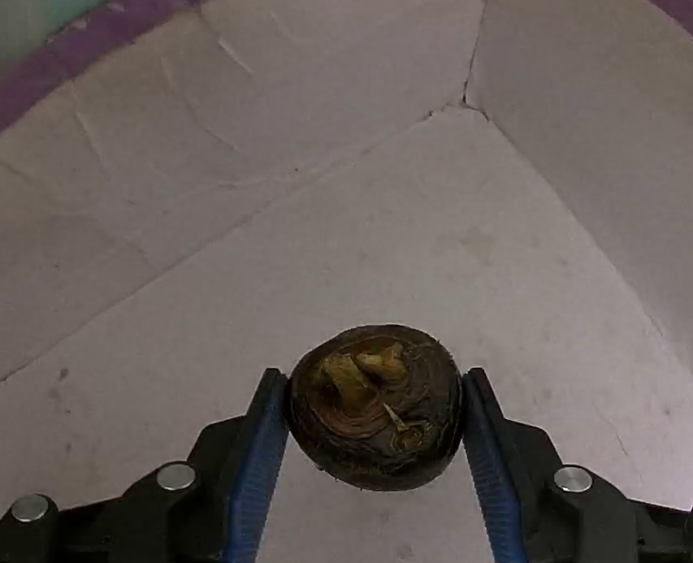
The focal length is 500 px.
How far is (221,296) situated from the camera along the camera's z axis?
0.191 metres

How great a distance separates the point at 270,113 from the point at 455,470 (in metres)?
0.139

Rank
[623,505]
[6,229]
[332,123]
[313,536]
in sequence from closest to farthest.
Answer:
[623,505] < [6,229] < [313,536] < [332,123]

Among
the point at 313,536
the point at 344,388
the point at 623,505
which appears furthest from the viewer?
the point at 313,536

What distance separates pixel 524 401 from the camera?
0.171 metres

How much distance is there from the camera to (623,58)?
0.420ft

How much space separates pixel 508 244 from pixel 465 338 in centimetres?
4.3

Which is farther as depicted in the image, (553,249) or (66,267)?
(553,249)

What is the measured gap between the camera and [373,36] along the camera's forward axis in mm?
153

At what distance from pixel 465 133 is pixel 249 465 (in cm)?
17.4

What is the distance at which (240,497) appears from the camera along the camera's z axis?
70 mm

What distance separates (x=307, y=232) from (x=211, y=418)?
0.266ft

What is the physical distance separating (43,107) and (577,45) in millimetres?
165

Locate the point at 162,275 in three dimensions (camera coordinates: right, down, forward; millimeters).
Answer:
(-75, -2, 196)

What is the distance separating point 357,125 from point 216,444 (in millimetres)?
144

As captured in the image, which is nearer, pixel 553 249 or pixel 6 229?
pixel 6 229

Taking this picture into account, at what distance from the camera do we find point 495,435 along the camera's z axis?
0.082 meters

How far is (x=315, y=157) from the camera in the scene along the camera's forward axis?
194mm

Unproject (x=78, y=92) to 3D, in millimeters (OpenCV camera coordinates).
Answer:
(-74, -50, 115)

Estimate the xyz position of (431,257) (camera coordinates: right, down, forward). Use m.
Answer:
(0.033, -0.009, 0.191)

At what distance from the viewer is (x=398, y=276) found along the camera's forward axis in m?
0.189

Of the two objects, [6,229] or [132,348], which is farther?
[132,348]

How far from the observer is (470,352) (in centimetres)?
17.7
